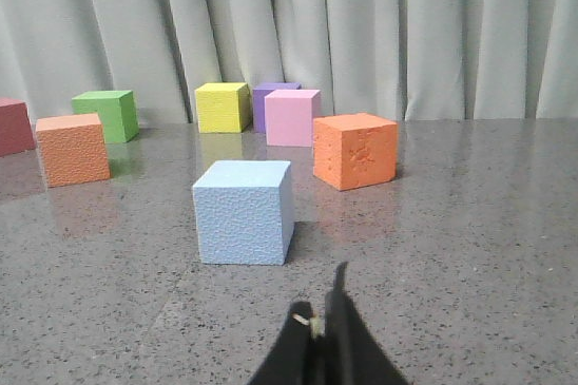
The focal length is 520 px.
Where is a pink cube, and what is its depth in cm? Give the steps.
Location: (291, 109)
Endpoints: (292, 90), (292, 145)
Apparent size = 145 − 90 = 55 px
Physical size ≈ 6.8 cm
Distance from the camera = focal length × physical size / apparent size = 520 × 6.8 / 55 = 64.3 cm
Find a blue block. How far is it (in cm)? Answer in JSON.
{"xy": [245, 216], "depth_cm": 35.3}
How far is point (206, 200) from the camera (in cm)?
35.2
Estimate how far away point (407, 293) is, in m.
0.324
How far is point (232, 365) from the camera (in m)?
0.266
